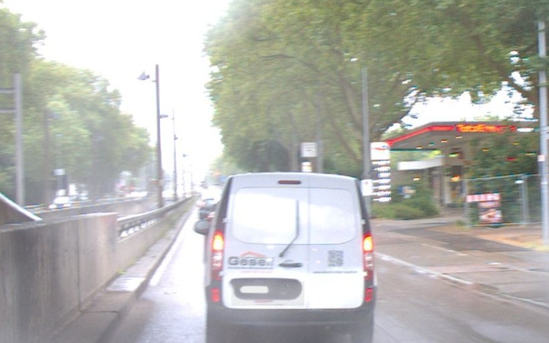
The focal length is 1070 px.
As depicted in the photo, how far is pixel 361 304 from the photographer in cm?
1038

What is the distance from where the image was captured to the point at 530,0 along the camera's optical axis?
30090 millimetres

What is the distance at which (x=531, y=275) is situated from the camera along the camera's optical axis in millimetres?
21714

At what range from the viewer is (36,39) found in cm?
7562

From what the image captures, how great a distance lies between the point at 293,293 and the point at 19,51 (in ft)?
222

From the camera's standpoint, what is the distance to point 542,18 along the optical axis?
30038mm

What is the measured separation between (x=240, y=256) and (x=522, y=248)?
21961 mm

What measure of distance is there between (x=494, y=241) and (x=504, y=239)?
19.3 inches

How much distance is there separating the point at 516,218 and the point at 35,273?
112 feet

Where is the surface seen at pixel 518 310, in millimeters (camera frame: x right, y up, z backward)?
(3479, -1906, -15070)

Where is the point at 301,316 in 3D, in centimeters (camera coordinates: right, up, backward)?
(26, -132, -1030)

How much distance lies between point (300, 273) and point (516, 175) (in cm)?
3372

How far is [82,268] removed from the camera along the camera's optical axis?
13801 millimetres

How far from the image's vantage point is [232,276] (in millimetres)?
10351

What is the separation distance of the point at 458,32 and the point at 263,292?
38.8 m

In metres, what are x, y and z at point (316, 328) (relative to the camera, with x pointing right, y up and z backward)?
(0.39, -1.42, -10.25)

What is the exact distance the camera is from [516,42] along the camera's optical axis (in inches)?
1369

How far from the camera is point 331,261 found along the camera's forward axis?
10369 millimetres
